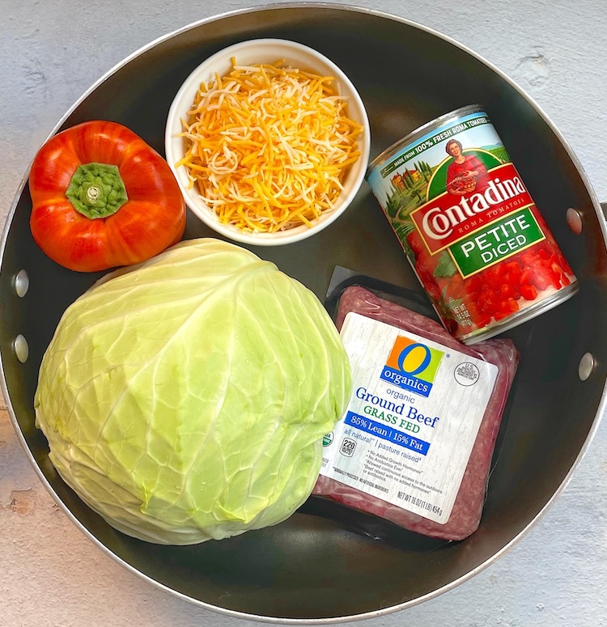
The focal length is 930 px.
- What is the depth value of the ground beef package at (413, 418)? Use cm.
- About 52.4 cm
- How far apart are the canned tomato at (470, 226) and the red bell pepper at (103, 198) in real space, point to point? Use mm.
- About 189 mm
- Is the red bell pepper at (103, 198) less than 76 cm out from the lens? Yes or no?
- Yes
